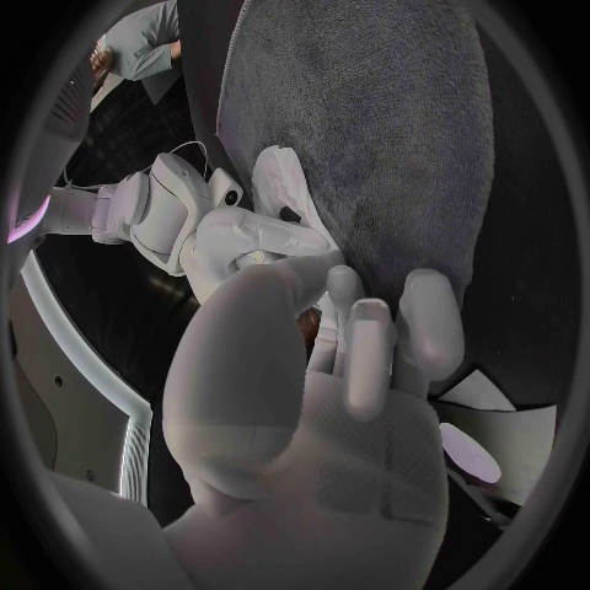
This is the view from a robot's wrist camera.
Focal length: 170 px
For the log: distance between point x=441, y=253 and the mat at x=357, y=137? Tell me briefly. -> Roughly 5.9 centimeters.
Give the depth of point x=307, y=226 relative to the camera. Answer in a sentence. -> It's 15.2 centimeters away.
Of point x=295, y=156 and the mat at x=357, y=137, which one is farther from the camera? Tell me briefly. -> Looks like point x=295, y=156.
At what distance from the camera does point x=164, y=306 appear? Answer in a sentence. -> It's about 98.9 centimeters away.
